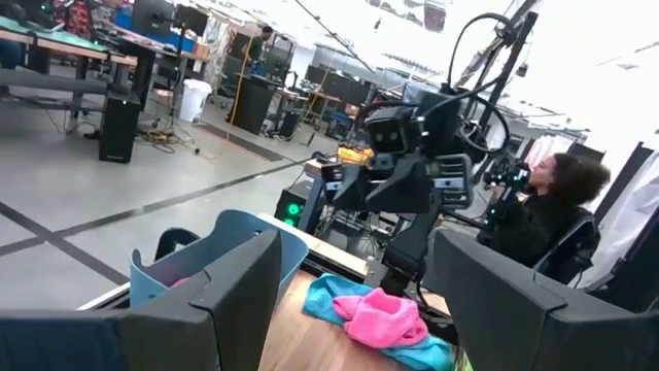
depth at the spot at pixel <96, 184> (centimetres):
265
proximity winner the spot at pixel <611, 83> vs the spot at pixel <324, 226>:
spot at pixel <324, 226>
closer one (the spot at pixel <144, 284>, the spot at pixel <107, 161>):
spot at pixel <144, 284>
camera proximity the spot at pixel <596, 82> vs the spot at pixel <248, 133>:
spot at pixel <596, 82>
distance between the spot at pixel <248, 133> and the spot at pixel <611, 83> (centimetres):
526
